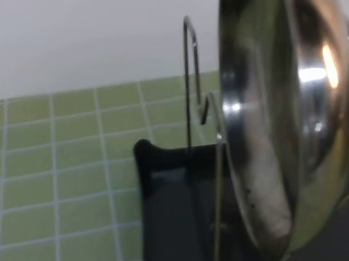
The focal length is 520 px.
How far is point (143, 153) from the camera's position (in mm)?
494

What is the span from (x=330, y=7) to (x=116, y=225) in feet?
0.885

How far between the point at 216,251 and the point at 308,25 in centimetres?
22.6

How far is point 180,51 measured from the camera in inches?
24.21

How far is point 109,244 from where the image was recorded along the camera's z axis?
0.441 m

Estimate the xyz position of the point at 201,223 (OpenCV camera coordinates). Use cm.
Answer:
(2.4, 8.1, 45.7)

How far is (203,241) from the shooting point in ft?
1.446

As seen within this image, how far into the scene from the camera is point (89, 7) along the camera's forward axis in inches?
22.07

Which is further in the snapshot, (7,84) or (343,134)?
(7,84)

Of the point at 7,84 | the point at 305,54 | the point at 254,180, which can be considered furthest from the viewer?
the point at 7,84

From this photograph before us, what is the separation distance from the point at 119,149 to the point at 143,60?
12.6cm

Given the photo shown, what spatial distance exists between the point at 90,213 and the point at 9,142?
14.5cm

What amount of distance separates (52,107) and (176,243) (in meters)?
0.249

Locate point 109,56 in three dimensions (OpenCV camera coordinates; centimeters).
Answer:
(-7.4, -8.4, 60.3)

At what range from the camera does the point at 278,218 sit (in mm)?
380

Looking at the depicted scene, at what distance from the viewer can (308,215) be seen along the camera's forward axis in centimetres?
29.2

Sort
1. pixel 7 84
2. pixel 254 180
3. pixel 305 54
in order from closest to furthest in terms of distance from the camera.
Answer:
pixel 305 54, pixel 254 180, pixel 7 84

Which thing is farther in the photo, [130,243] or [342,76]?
[130,243]

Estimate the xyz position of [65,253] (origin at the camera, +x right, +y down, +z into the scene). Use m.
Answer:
(-0.092, 0.104, 0.435)

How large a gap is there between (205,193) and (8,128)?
0.784ft

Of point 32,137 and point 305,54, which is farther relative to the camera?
point 32,137

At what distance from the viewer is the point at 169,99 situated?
60.5 cm

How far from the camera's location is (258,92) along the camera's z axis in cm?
42.4
